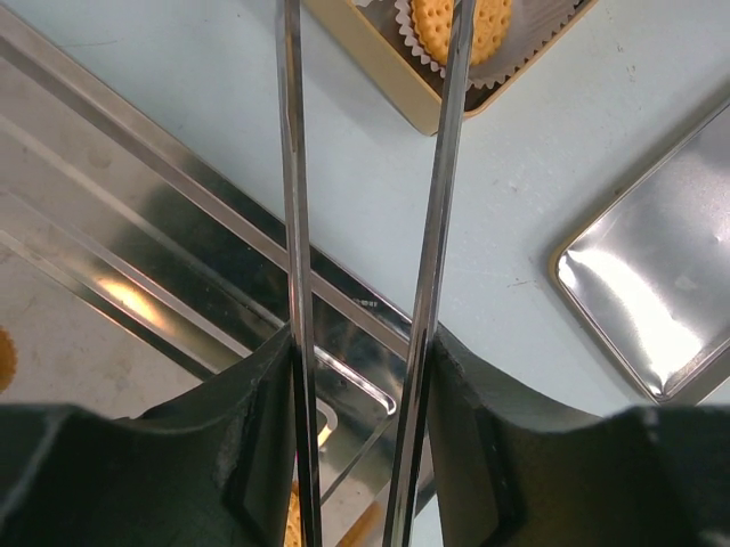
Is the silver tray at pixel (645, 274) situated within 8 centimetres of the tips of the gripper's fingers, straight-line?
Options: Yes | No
No

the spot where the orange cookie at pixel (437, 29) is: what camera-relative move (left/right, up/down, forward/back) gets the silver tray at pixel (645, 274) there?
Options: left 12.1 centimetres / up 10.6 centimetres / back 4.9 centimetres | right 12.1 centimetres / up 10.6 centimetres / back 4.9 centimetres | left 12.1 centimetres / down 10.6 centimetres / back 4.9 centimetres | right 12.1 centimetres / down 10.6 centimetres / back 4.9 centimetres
left 12.1 centimetres / up 10.6 centimetres / back 4.9 centimetres

